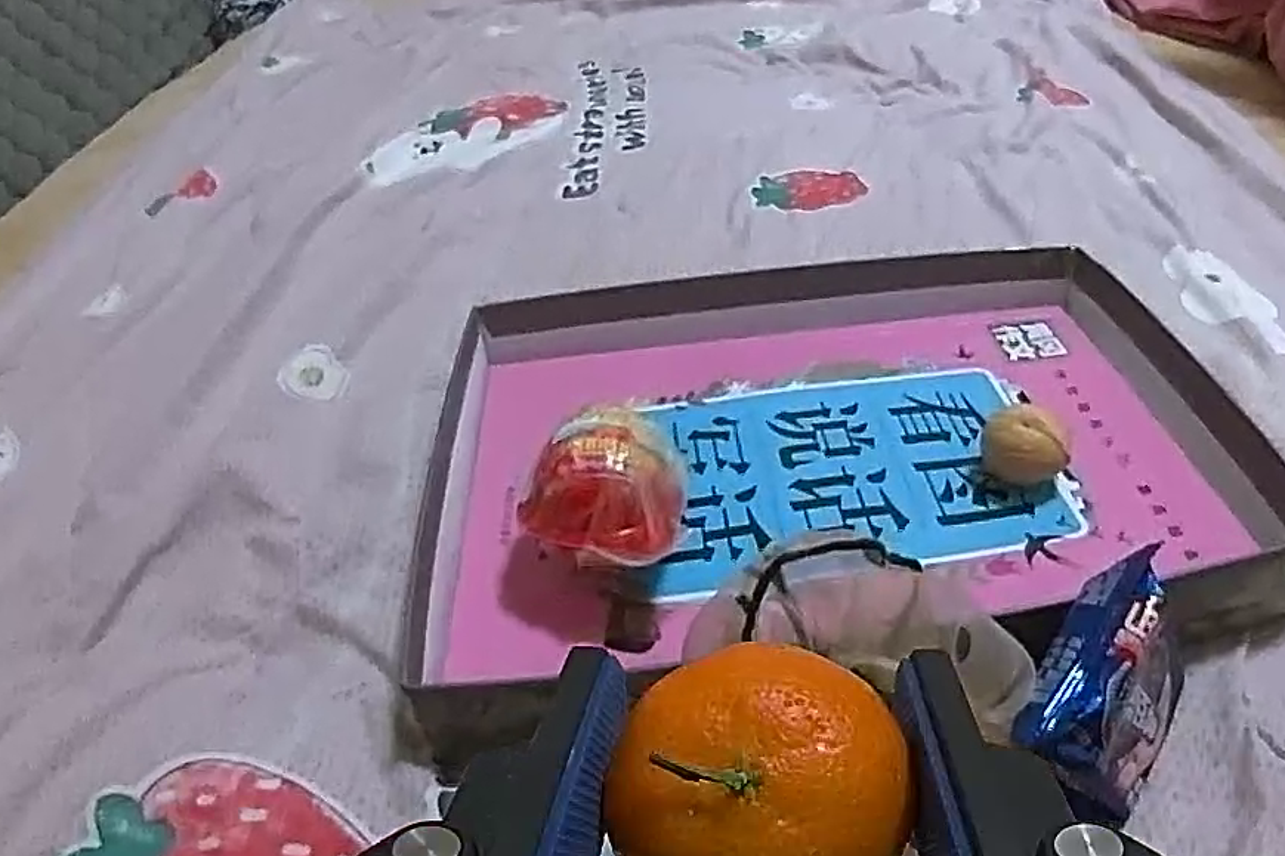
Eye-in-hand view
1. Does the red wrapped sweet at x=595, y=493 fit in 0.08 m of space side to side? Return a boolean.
true
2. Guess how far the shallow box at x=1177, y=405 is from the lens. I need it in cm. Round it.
36 cm or so.
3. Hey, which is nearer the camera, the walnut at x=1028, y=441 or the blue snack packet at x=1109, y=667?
The blue snack packet is closer to the camera.
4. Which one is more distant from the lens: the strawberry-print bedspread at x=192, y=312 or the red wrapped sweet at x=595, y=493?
That would be the strawberry-print bedspread.
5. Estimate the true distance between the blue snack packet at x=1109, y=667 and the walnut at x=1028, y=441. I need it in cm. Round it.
approx 12 cm
